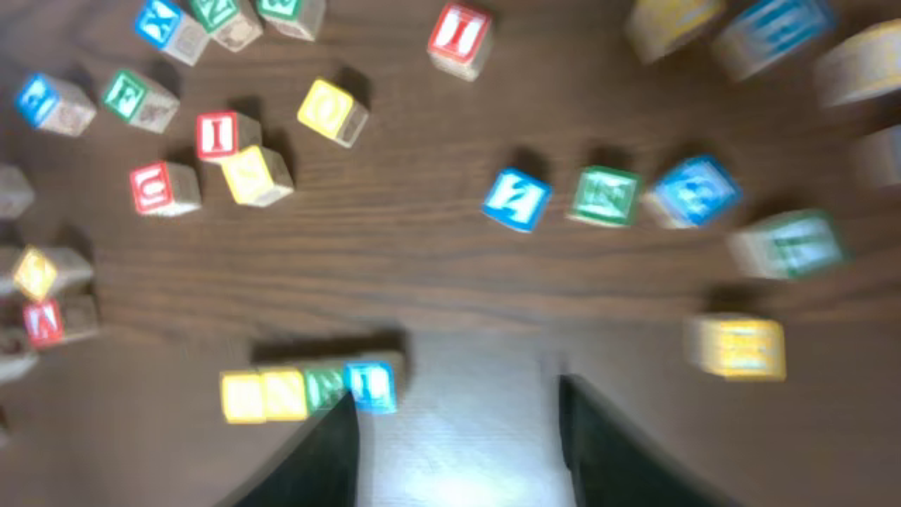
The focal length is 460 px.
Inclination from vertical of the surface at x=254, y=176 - 88°
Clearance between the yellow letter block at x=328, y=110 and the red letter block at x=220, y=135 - 1.7 inches
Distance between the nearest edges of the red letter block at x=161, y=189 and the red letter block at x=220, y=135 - 0.9 inches
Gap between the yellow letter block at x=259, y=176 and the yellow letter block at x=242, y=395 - 4.4 inches
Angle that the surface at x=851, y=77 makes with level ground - 85°
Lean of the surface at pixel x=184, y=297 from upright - 90°
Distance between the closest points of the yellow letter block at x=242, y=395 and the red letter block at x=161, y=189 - 4.7 inches
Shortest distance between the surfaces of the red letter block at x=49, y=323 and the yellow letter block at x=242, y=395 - 5.1 inches
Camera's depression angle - 80°
